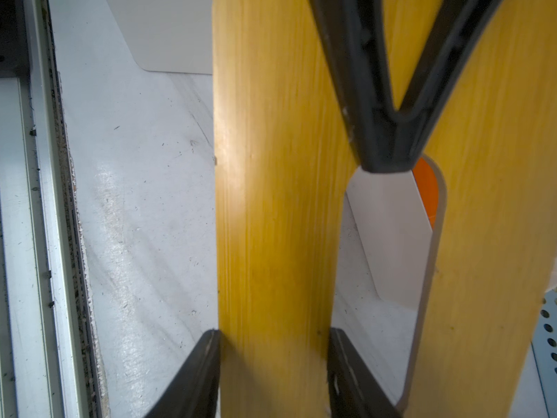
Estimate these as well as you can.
The z-distance from the camera to the raised lid at (274,181) is 0.079 meters.
The image puts the spot at pixel (294,121) at a depth of 0.076 meters.
Seen from the camera, the spot at pixel (158,200) lies at a depth of 0.223 meters.
The spot at pixel (356,366) appears at a camera distance of 0.073 meters.
The depth of the spot at pixel (63,60) is 0.226 meters.
Relative to the camera, the spot at pixel (20,349) sits at a depth of 0.178 meters.
The z-distance from the camera to the spot at pixel (185,228) is 0.224 meters.
